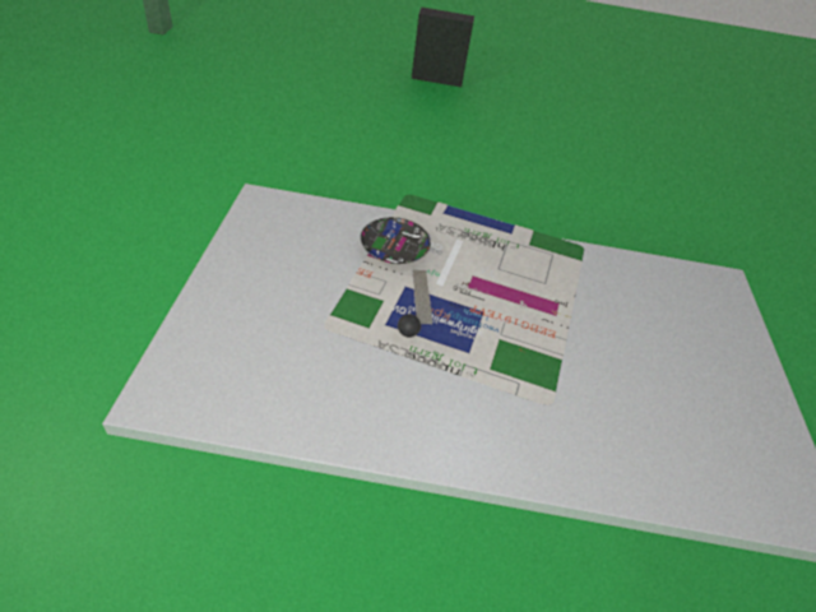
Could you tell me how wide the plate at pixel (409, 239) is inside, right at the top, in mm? 134
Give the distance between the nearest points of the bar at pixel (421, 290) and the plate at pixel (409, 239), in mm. 13
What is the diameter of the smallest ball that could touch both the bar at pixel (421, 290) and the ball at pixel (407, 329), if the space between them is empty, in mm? 13
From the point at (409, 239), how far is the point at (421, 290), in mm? 144
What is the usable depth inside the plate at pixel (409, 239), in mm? 16
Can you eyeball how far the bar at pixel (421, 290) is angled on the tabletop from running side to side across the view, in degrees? 87
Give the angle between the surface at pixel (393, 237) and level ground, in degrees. 0
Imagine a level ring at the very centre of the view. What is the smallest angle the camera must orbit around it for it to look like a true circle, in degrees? 44
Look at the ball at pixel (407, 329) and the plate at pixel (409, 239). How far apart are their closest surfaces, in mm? 135
